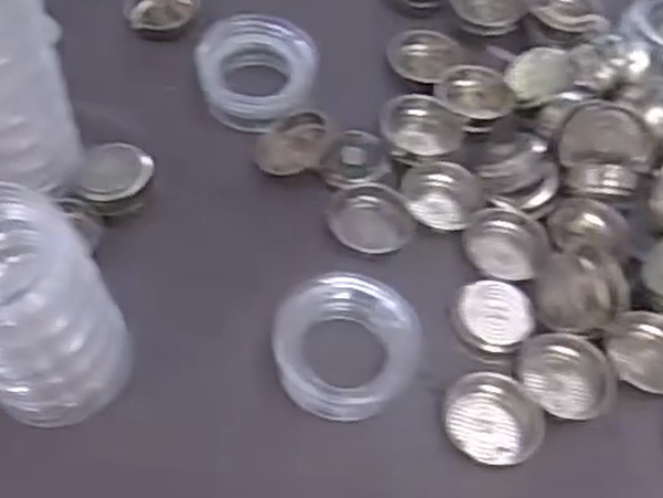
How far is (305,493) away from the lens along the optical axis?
1.271 feet

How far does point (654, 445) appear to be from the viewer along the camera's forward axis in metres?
0.410

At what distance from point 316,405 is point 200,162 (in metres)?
0.164

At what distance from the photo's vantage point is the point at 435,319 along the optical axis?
17.17 inches

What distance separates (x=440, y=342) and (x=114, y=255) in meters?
0.178

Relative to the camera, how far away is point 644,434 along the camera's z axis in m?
0.412

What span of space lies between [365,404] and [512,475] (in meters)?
0.078

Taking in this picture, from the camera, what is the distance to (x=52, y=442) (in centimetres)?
39.3

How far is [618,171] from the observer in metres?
0.467

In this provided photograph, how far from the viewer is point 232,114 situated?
50.0cm

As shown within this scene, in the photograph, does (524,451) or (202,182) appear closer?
(524,451)

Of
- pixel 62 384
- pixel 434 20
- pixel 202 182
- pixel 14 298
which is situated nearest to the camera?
pixel 14 298

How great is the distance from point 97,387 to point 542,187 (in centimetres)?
26.6

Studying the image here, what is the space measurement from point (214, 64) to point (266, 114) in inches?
1.70

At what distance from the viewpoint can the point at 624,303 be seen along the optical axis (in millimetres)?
440

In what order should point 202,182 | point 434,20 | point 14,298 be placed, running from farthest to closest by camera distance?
point 434,20
point 202,182
point 14,298

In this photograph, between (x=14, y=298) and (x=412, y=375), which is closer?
(x=14, y=298)

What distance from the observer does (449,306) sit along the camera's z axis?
440 mm

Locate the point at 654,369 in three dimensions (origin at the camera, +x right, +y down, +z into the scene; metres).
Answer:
(0.166, 0.062, 0.438)

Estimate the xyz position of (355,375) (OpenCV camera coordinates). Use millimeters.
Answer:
(12, 62, 405)

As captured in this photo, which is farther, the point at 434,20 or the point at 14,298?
the point at 434,20

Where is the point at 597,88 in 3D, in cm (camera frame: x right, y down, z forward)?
(15.7, -9.5, 50.4)

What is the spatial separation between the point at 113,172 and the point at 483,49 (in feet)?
0.847
